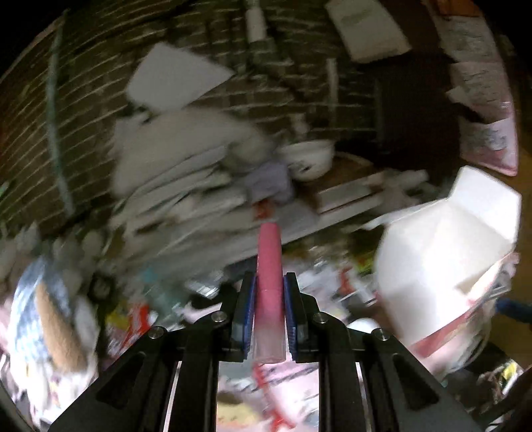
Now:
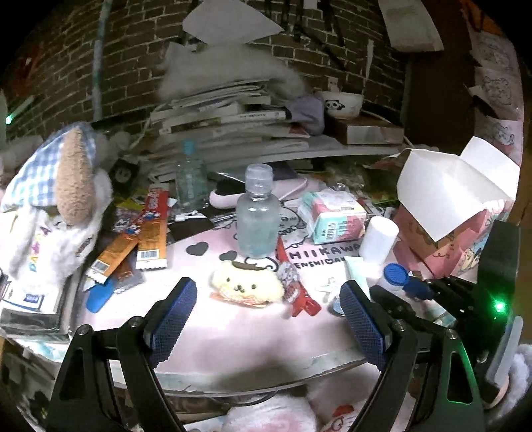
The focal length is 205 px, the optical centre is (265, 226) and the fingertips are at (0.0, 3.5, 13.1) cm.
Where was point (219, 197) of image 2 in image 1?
[194, 313]
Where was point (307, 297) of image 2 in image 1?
[280, 421]
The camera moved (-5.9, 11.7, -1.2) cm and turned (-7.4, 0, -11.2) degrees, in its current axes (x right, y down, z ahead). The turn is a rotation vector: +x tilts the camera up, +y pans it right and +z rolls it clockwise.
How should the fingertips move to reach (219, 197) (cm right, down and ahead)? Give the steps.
Match in image 1: (194, 313)
Lens distortion: too large to triangulate
Depth by eye ≈ 31.0 cm
Right of the camera ≈ -7.1 cm
Down from the camera ≈ -4.5 cm
From the fingertips = (right, down, depth) - fingertips = (-7.1, -4.5, 31.0) - (0.0, 3.5, 13.1) = (-7.1, -8.0, 17.9) cm
Between the fingers? no
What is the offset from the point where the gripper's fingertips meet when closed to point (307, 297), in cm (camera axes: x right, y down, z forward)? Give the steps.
Match in image 1: (280, 421)
Lens distortion: too large to triangulate
Depth by eye ≈ 17.9 cm
Right of the camera ≈ 3.9 cm
Down from the camera ≈ 6.6 cm
From the fingertips = (right, down, depth) - fingertips = (3.9, 6.6, 17.9) - (0.0, 3.5, 13.1) = (3.9, 3.1, 4.8) cm
Between the fingers? no
